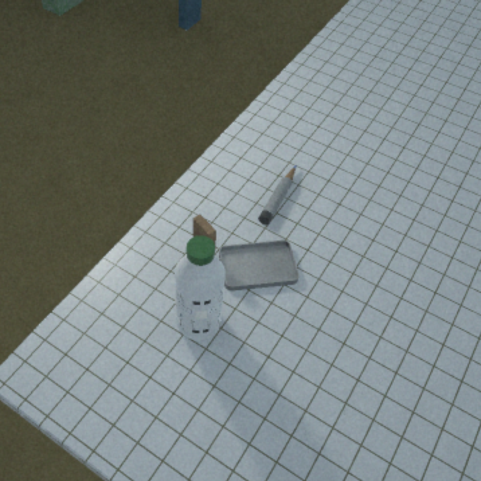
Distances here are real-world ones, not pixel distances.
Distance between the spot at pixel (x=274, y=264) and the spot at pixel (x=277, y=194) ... 0.11 meters
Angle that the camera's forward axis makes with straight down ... 37°
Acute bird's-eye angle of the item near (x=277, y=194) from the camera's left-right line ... 65°
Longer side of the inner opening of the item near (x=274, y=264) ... 0.10 meters
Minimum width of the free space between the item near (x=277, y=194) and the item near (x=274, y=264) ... 0.03 meters
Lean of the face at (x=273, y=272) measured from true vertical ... 90°
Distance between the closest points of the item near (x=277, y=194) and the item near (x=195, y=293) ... 0.15 meters
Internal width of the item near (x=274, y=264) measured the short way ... 0.06 meters
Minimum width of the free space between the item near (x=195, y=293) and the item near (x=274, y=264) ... 0.03 meters
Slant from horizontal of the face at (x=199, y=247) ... 0°
